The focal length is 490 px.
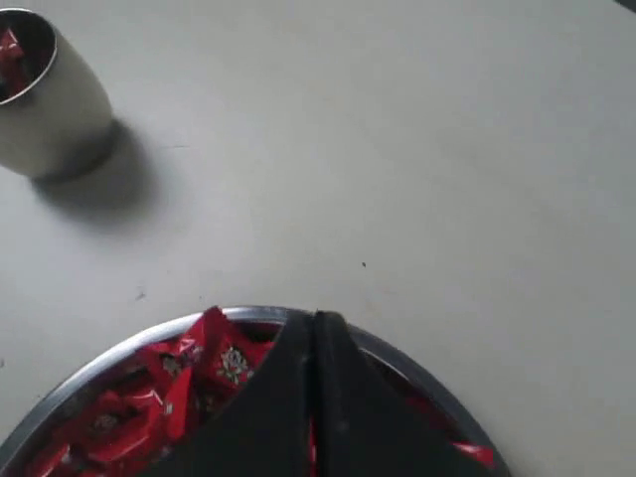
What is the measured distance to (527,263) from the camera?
0.265 metres

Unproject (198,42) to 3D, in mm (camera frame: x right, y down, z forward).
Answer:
(-84, -125, 350)

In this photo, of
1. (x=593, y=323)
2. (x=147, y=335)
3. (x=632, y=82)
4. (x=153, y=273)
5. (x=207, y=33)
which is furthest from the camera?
(x=207, y=33)

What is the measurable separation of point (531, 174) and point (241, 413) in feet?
0.851

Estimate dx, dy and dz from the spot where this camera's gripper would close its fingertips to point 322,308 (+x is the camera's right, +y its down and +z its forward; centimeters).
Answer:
(0.4, 1.7, 14.1)

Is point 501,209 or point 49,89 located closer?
point 49,89

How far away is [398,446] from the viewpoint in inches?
2.58

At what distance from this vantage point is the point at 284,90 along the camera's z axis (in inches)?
12.88

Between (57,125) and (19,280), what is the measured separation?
0.091 meters

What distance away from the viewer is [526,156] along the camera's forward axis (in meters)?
0.293

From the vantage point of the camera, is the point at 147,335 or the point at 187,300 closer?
the point at 147,335

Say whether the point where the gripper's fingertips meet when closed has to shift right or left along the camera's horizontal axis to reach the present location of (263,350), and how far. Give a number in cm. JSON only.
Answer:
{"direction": "left", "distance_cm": 2.3}

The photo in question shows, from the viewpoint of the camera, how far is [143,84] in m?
0.337

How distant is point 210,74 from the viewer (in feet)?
1.107

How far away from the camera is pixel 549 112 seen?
0.305 meters

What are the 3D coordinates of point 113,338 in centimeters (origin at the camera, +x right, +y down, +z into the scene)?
(-10.7, 6.4, 26.1)

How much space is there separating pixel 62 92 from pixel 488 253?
242 millimetres

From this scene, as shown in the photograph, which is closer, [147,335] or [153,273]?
[147,335]

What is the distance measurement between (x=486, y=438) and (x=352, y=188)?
0.150 m

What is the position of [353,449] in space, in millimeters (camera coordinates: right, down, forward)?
(5, 30, 64)

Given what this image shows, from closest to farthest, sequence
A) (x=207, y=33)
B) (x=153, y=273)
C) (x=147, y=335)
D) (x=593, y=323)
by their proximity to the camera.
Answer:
1. (x=147, y=335)
2. (x=593, y=323)
3. (x=153, y=273)
4. (x=207, y=33)

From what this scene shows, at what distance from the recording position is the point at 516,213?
0.278 m

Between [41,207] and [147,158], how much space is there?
0.068 m

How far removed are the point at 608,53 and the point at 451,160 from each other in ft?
0.437

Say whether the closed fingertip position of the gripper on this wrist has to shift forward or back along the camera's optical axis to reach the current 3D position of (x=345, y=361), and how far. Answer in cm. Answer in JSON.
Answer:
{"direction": "back", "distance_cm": 2.9}

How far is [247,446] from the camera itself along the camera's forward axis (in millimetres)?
65

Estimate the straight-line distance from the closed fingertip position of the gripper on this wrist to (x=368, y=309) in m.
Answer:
0.143
